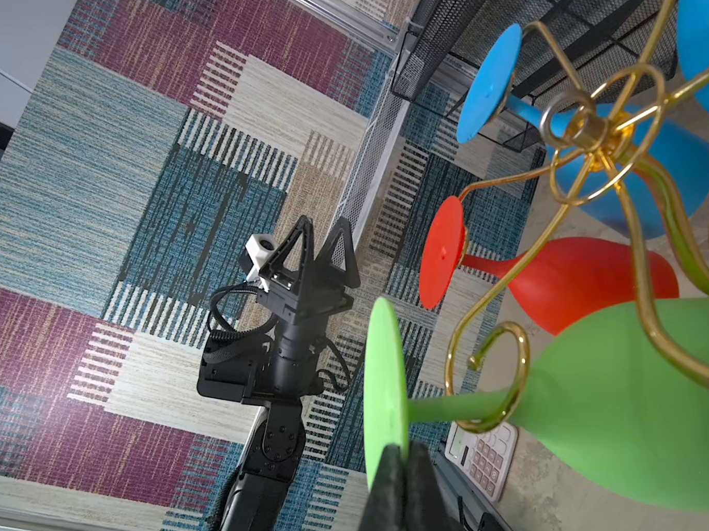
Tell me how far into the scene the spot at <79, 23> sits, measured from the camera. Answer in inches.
About 27.4 in.
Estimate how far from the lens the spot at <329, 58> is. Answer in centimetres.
Roughly 75.6 cm from the viewpoint.
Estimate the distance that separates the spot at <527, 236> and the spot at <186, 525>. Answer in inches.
approx 34.1 in
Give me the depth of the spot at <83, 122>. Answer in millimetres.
It's about 694 mm away.
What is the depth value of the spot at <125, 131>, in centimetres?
70.3 cm.
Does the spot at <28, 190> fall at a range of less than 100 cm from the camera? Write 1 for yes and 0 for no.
1
